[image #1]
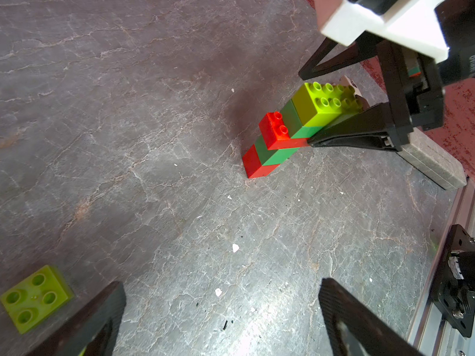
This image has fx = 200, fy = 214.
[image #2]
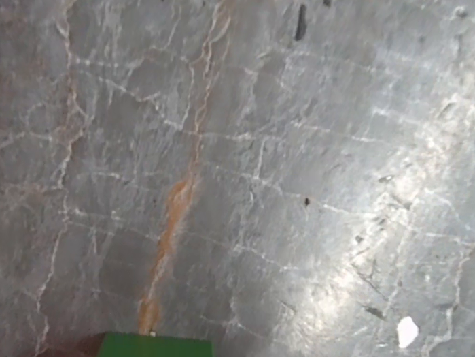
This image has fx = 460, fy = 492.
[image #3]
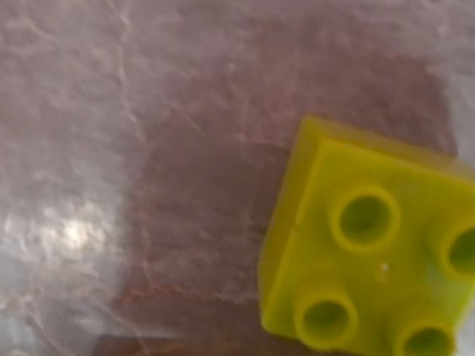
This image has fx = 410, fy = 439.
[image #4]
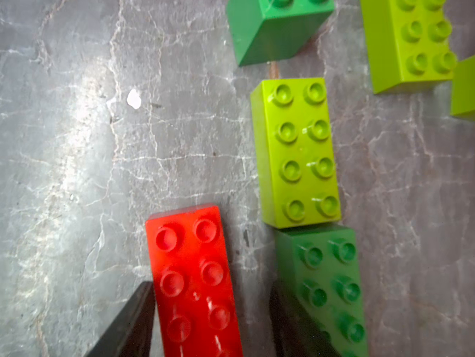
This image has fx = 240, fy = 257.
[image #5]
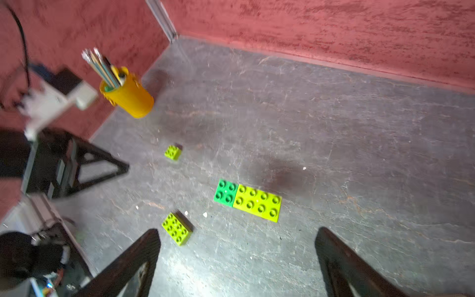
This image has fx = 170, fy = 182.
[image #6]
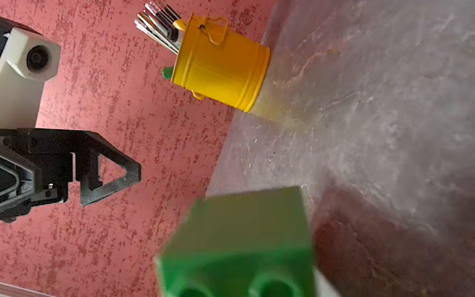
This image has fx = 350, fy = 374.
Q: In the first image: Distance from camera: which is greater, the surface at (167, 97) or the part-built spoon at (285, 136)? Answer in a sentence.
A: Out of the surface at (167, 97) and the part-built spoon at (285, 136), the one further from the camera is the surface at (167, 97).
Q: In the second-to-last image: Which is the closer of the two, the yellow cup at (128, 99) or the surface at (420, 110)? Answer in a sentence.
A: From the camera's viewpoint, the closer of the yellow cup at (128, 99) and the surface at (420, 110) is the surface at (420, 110).
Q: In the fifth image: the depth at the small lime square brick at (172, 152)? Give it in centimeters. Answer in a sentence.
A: Seen from the camera, the small lime square brick at (172, 152) lies at a depth of 44.7 centimetres.
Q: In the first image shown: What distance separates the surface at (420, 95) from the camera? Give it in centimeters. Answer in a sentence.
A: Along the camera's viewing axis, the surface at (420, 95) is 15.3 centimetres out.
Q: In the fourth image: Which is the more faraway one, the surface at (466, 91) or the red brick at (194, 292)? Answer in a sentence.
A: Looking at the surface at (466, 91) and the red brick at (194, 292), the one further back is the surface at (466, 91).
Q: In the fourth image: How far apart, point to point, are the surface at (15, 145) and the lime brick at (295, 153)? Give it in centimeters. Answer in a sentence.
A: The distance of the surface at (15, 145) from the lime brick at (295, 153) is about 13.1 centimetres.
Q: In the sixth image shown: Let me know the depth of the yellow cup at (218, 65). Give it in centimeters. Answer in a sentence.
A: The yellow cup at (218, 65) appears at a camera distance of 46.4 centimetres.
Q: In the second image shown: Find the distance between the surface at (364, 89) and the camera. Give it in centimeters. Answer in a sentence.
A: Looking through the camera, the surface at (364, 89) is about 12.8 centimetres away.
